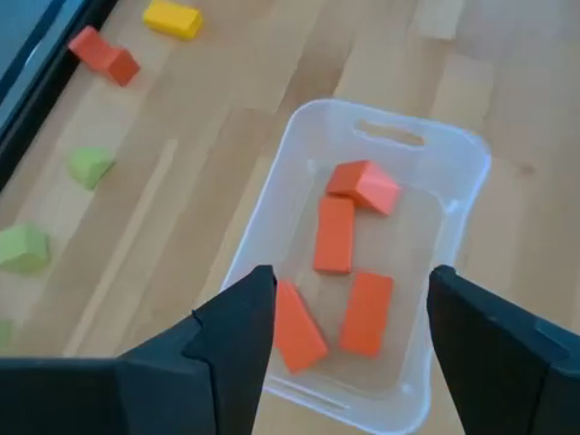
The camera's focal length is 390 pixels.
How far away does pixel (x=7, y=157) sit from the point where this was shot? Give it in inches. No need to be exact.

16 in

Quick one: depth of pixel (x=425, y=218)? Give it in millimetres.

327 mm

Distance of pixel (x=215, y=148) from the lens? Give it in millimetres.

386 mm

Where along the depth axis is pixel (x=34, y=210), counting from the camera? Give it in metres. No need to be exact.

0.39 m

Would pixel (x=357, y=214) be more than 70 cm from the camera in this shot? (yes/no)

no

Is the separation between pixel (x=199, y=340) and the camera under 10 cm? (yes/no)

yes

